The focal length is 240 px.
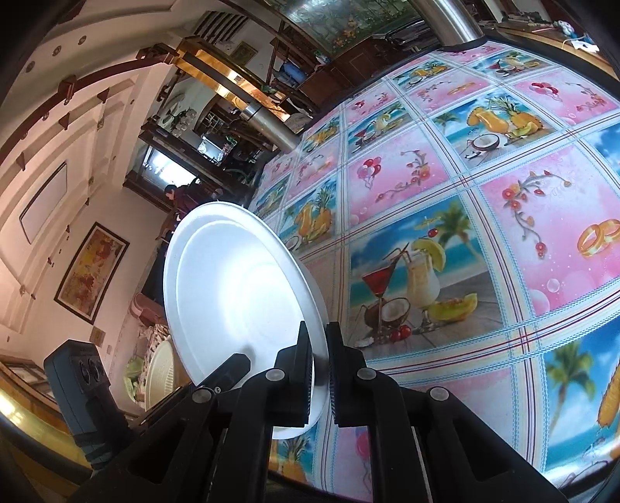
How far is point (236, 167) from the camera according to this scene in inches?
186.88

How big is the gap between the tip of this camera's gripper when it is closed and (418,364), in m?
0.073

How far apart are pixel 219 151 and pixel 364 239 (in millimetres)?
6182

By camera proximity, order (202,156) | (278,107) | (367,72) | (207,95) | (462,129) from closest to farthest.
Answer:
(462,129)
(367,72)
(278,107)
(202,156)
(207,95)

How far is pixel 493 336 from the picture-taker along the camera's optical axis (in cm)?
11.1

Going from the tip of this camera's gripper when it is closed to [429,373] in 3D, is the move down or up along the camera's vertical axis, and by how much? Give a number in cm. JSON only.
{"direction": "down", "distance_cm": 3.3}

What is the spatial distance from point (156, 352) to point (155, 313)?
369.9 centimetres

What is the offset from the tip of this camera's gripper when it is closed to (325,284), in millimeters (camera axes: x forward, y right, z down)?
(120, 8, -17)

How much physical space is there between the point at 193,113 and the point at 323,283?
6.471 m

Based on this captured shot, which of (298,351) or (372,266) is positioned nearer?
(298,351)

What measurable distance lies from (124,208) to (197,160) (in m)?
2.090

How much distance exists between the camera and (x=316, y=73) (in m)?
2.238

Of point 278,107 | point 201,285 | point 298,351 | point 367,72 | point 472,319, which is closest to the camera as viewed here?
point 298,351

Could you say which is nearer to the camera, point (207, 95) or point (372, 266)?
point (372, 266)

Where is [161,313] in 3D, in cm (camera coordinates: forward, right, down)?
(318.9, -247.7, 76.5)

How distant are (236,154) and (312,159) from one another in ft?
17.800

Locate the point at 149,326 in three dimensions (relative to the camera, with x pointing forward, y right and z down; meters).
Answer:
(3.321, -2.903, 1.055)

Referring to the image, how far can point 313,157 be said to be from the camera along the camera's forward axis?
468 millimetres

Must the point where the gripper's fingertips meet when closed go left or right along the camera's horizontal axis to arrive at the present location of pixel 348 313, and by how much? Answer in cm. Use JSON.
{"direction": "right", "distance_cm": 2.8}

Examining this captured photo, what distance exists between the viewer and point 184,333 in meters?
0.178

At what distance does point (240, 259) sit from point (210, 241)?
27mm

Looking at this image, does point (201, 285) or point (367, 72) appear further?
point (367, 72)

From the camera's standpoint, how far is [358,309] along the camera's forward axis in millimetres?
202

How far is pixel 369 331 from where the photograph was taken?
0.182 metres

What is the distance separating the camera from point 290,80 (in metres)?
2.384

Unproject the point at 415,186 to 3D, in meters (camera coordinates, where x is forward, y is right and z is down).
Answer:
(0.220, 0.102, -0.082)

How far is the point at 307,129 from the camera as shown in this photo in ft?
2.123
